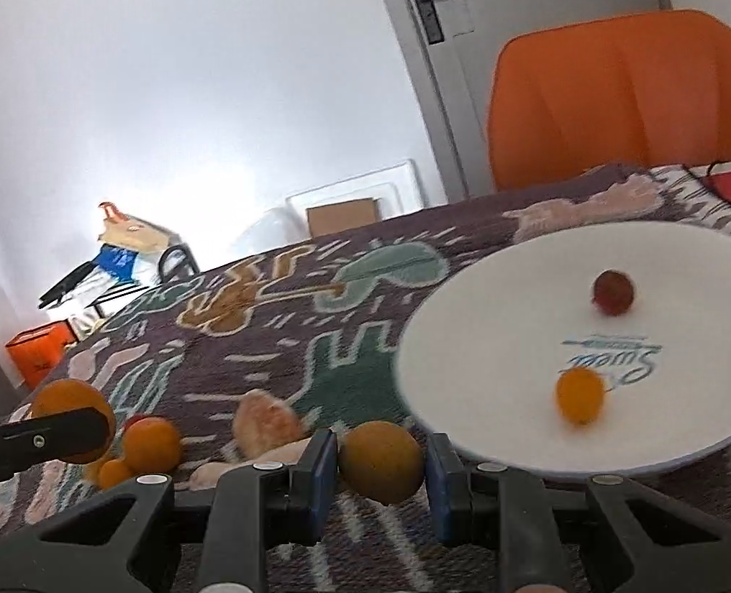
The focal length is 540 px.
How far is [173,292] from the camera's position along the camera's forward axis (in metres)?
0.611

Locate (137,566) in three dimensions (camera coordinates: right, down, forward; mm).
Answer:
(-32, 37, 63)

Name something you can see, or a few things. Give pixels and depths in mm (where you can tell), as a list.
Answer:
- small orange fruit (580, 395): 215 mm
- white plate (723, 315): 228 mm
- dark red fruit (613, 292): 275 mm
- smaller orange fruit (381, 462): 118 mm
- tiny orange fruit (115, 473)

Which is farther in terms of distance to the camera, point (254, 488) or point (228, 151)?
point (228, 151)

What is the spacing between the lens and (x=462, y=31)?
148.4cm

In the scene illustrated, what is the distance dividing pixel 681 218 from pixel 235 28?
1653mm

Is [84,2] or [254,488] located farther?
[84,2]

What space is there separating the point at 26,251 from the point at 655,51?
2.543 meters

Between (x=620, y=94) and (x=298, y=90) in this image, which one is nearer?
(x=620, y=94)

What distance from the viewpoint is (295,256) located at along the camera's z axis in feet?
1.843

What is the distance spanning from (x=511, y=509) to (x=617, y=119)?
75.7 cm

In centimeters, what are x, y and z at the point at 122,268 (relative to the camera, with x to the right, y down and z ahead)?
(-88.6, -10.7, 182.3)

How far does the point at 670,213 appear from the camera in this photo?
1.159 feet

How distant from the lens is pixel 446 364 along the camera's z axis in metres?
0.263

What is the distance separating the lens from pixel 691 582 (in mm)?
51

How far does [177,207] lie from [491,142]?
154.3 centimetres

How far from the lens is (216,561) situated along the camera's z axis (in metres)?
0.063

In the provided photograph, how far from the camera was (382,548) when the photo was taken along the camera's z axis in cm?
20.0
